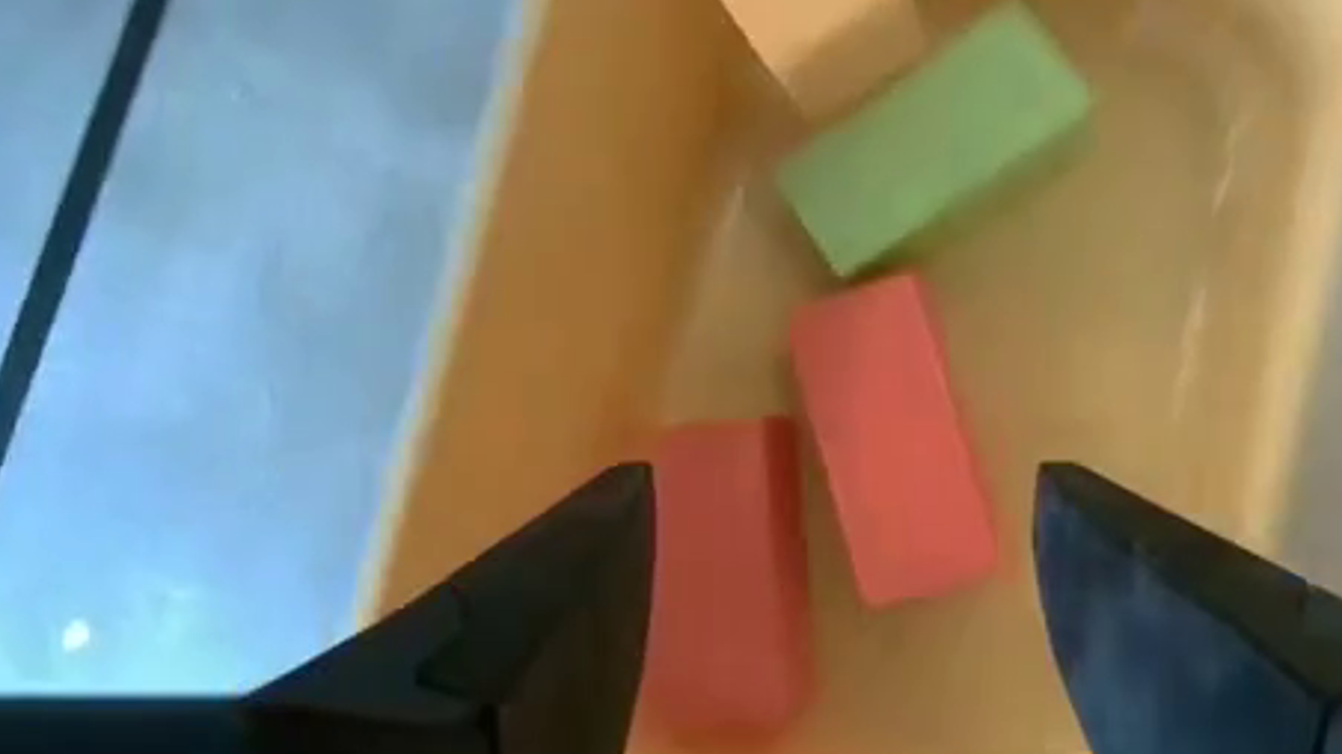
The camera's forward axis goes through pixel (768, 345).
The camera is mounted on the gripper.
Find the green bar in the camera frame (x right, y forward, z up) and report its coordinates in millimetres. (34, 187, 40)
